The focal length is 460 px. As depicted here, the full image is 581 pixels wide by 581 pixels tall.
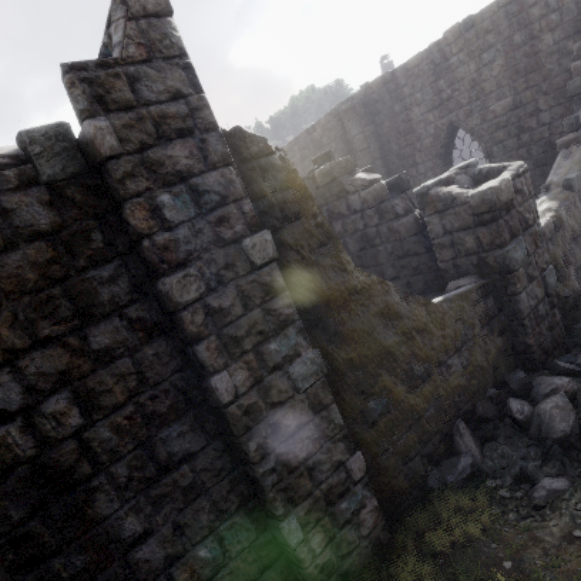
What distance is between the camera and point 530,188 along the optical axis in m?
8.24

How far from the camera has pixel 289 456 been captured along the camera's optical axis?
4839 millimetres

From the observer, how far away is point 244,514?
15.6 feet

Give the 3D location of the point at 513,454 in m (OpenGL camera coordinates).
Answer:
(3.25, -2.40, -6.33)

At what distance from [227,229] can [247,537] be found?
10.9 ft

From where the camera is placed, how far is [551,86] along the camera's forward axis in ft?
50.1

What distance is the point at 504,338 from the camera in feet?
25.9

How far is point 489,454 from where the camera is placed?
6514mm

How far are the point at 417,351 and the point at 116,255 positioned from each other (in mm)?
4340

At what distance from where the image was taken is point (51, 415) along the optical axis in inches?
154

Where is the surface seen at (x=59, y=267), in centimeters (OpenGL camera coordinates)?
(-205, 19, -412)

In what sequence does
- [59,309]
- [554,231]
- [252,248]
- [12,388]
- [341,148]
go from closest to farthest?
1. [12,388]
2. [59,309]
3. [252,248]
4. [554,231]
5. [341,148]

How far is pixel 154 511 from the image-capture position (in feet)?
13.9

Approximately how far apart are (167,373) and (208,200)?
1788 mm

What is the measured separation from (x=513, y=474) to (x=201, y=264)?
16.8 ft

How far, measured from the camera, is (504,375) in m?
7.80

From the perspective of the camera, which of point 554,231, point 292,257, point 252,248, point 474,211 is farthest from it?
point 554,231

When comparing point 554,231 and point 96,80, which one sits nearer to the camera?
point 96,80

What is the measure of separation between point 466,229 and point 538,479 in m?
4.19

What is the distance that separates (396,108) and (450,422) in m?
15.9

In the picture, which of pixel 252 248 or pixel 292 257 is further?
pixel 292 257

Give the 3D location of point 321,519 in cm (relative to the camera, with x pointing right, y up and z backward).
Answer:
(36, -265, -496)
